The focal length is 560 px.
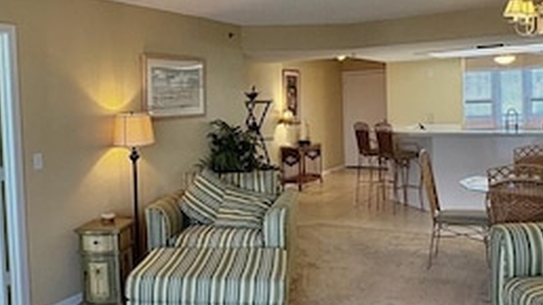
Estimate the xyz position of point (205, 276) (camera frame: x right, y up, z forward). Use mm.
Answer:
(-434, -768, 3510)

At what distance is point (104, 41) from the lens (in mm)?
4465

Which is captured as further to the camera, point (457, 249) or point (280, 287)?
point (457, 249)

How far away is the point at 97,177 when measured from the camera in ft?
14.6

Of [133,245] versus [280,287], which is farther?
[133,245]

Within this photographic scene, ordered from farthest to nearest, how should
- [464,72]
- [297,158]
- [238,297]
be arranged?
[464,72], [297,158], [238,297]

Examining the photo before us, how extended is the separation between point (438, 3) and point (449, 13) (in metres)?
0.67

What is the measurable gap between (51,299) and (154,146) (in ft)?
5.51

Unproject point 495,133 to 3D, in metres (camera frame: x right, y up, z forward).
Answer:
(2.57, 0.24, 7.00)

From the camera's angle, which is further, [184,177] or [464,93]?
[464,93]

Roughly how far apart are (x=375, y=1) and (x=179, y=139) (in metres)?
2.27

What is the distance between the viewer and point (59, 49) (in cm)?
404

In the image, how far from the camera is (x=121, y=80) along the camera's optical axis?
4.66m

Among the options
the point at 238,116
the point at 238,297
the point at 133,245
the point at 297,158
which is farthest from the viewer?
the point at 297,158

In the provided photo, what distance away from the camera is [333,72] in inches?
471

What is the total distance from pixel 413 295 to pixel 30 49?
3.39 metres

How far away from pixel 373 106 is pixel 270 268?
29.3 feet

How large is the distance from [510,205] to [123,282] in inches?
114

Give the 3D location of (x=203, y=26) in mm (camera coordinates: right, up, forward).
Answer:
(-751, 1343, 5828)

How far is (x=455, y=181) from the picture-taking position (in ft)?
24.0

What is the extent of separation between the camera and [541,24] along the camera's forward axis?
4762mm

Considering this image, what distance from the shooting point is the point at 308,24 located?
666 centimetres

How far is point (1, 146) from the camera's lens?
3.71 metres
